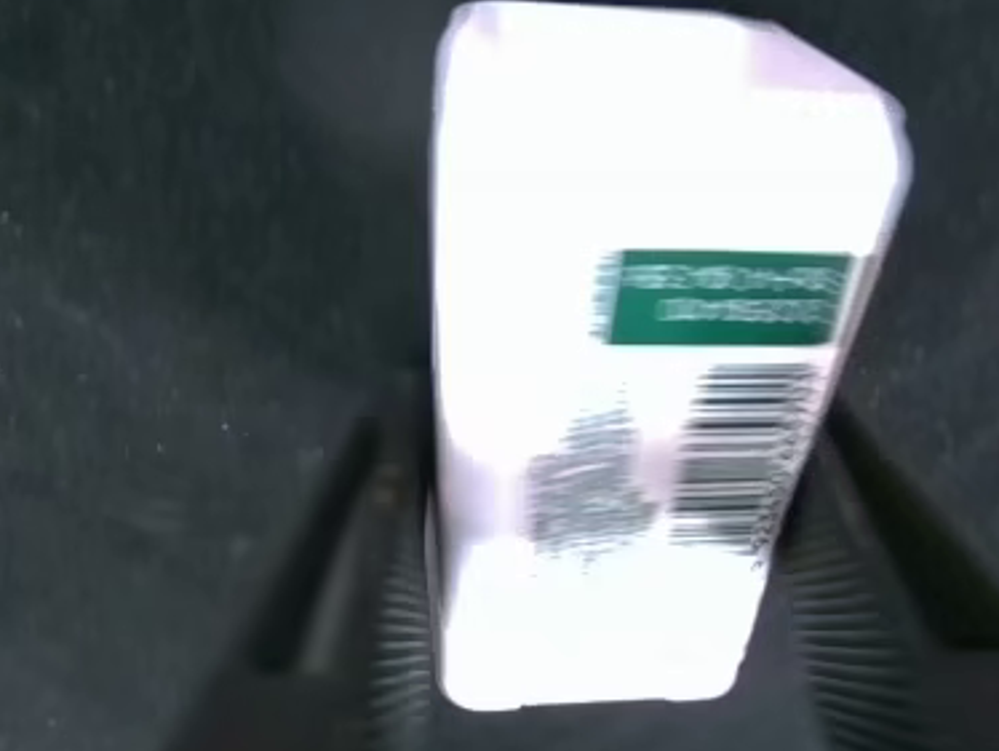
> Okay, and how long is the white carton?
It comes to about 0.083 m.
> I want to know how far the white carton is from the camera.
0.074 m from the camera.
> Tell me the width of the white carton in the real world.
I'd estimate 0.040 m.
